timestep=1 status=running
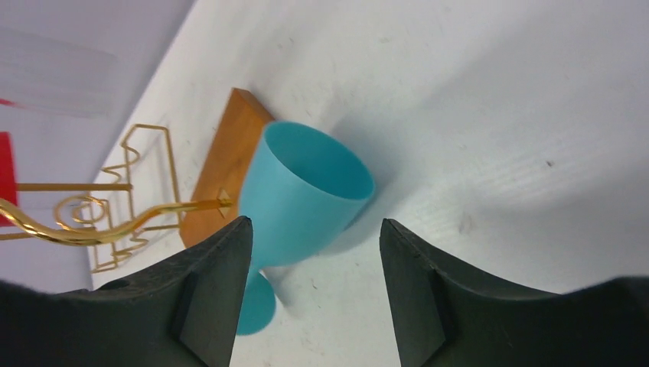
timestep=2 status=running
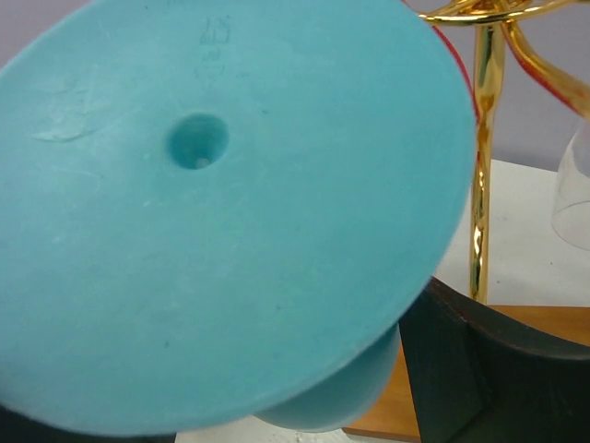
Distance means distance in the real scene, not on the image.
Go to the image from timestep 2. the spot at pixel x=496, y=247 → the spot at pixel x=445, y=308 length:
0.370 metres.
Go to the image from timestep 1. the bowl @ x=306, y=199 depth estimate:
0.195 metres.
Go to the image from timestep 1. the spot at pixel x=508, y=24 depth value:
0.183 metres.
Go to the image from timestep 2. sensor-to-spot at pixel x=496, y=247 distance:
0.419 metres.
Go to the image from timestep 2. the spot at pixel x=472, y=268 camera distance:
0.215 metres.
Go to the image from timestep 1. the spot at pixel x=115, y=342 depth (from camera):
0.054 metres.
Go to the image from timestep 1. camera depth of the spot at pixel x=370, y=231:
0.248 metres.
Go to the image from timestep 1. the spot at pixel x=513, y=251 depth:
0.183 metres.
